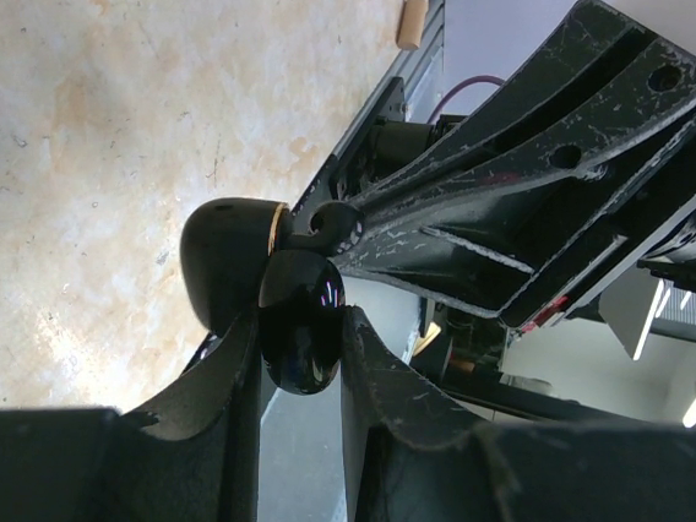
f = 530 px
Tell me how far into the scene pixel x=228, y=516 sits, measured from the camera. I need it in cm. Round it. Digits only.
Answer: 7
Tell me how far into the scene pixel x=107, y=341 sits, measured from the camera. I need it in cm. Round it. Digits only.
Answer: 25
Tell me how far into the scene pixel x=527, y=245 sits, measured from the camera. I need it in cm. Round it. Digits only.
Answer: 19
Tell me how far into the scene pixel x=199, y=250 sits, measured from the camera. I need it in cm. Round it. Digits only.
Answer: 14
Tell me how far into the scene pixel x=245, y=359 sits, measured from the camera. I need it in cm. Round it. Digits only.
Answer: 10
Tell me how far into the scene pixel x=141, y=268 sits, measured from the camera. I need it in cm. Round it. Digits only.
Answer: 27
